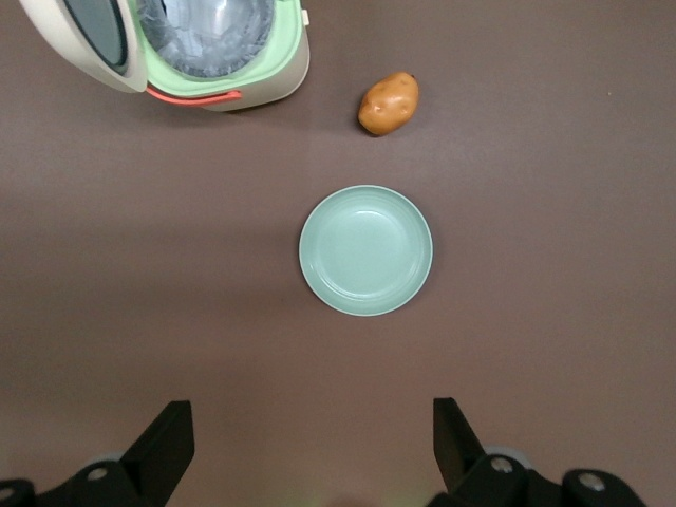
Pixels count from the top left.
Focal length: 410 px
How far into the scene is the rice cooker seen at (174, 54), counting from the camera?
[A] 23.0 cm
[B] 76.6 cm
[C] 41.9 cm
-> [C]
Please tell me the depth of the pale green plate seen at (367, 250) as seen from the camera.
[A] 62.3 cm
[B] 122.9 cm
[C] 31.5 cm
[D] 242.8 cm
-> [A]
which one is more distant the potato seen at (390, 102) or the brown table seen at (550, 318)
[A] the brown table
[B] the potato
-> [A]
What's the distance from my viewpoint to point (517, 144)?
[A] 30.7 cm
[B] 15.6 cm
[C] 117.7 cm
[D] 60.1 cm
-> [D]
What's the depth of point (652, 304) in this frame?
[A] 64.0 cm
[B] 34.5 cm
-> [A]
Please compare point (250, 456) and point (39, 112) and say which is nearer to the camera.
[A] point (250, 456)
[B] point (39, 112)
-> [B]
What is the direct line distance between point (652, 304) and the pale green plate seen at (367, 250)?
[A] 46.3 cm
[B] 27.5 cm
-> [A]
